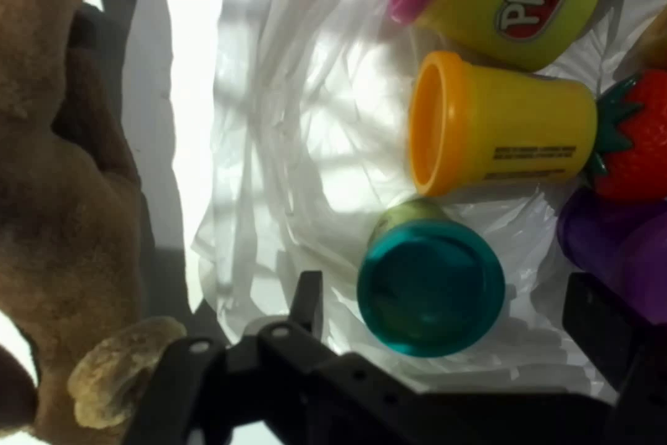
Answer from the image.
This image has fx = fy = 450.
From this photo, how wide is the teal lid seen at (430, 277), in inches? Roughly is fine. 2
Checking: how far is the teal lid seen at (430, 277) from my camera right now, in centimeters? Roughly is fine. 16
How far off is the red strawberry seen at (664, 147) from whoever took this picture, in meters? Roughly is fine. 0.15
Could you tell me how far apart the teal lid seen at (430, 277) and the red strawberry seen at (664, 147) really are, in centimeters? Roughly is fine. 9
